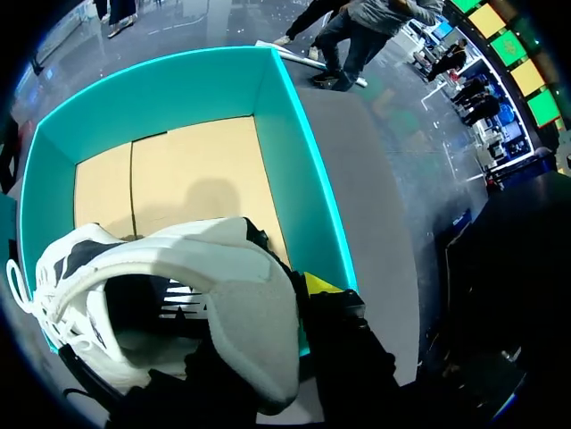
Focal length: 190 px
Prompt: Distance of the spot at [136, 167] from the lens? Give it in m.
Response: approximately 0.213 meters

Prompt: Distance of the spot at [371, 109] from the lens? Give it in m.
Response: approximately 1.600 meters

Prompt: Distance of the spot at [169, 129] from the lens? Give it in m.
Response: approximately 0.235 meters

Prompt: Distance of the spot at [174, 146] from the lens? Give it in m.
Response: approximately 0.238 meters

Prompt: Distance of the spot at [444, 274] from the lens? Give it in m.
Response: approximately 1.494 meters

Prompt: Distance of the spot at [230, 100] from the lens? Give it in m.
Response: approximately 0.233 meters

